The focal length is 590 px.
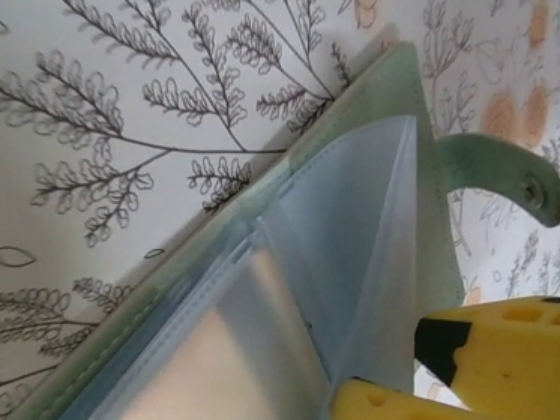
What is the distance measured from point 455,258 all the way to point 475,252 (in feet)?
0.074

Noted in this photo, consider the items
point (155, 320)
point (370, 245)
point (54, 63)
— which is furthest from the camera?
point (370, 245)

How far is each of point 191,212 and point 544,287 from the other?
25.6cm

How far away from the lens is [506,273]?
0.894ft

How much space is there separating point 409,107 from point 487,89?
58 mm

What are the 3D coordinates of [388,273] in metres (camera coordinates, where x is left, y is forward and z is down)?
(-0.033, 0.183, 0.020)

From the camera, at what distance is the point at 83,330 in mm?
107

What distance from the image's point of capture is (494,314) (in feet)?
0.566

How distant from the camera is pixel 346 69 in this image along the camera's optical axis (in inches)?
6.24

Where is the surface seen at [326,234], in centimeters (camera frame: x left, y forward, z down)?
(-1.3, 16.1, 0.7)

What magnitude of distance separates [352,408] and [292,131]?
68 mm

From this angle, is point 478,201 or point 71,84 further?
point 478,201

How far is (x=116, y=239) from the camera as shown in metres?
0.110

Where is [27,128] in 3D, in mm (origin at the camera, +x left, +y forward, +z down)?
(41, 94, -13)

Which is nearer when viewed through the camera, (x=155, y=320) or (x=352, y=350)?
(x=155, y=320)

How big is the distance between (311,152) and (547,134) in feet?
0.586

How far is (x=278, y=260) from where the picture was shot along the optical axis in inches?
5.80

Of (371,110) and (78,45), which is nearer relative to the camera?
(78,45)

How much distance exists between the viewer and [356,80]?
162 millimetres

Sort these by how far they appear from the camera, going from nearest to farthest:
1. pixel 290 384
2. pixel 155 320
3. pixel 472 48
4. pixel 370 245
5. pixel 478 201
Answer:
1. pixel 155 320
2. pixel 290 384
3. pixel 370 245
4. pixel 472 48
5. pixel 478 201

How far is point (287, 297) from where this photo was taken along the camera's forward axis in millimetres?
151

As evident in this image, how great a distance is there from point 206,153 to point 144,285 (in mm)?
31

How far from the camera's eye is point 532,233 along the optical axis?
0.954ft
